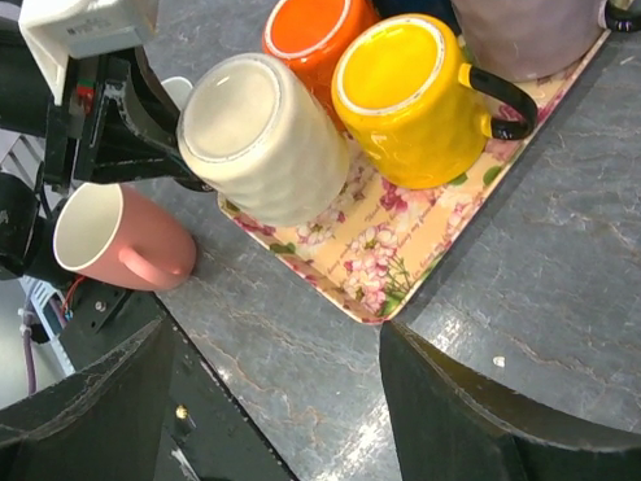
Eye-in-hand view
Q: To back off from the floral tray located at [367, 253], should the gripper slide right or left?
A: left
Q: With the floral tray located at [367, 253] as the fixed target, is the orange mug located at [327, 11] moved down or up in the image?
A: down
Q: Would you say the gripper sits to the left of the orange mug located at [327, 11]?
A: yes
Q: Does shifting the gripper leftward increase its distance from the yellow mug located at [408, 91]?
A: yes
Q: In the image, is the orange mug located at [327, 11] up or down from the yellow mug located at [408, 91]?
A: up
